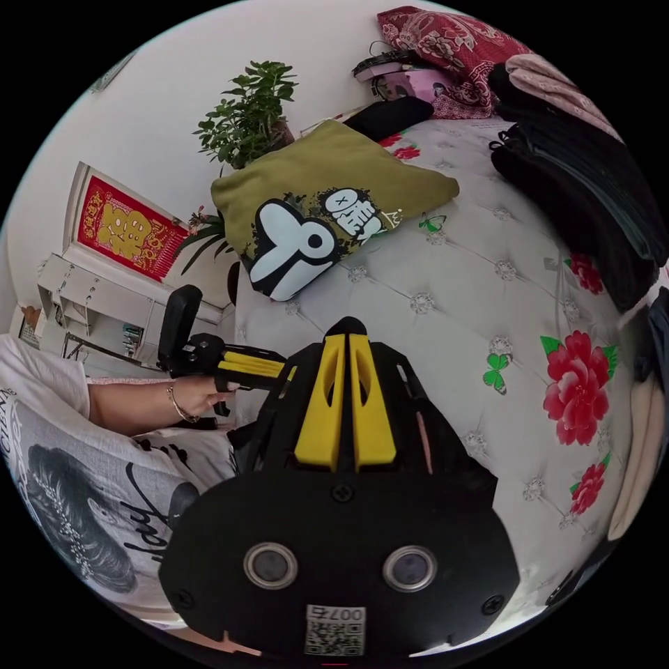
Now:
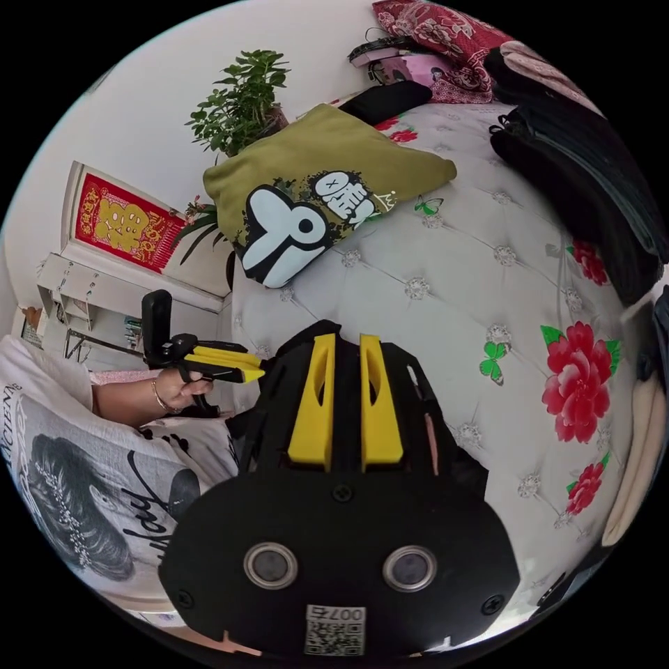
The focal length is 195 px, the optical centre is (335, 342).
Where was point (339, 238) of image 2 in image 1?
[346, 254]
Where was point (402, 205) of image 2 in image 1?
[407, 222]
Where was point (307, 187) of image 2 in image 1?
[317, 203]
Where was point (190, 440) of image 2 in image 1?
[189, 451]
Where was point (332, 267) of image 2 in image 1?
[338, 281]
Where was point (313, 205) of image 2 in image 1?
[323, 221]
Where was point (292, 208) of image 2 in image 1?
[302, 223]
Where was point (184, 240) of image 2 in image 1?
[186, 250]
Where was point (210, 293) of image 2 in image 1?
[209, 303]
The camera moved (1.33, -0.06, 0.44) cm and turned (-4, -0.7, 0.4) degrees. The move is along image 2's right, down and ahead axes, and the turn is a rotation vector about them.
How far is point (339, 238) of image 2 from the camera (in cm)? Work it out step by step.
Match in image 1: (346, 254)
Lens distortion: too large to triangulate
Depth ≈ 26.2 cm
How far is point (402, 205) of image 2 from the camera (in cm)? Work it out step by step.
Match in image 1: (407, 222)
Lens distortion: too large to triangulate
Depth ≈ 26.1 cm
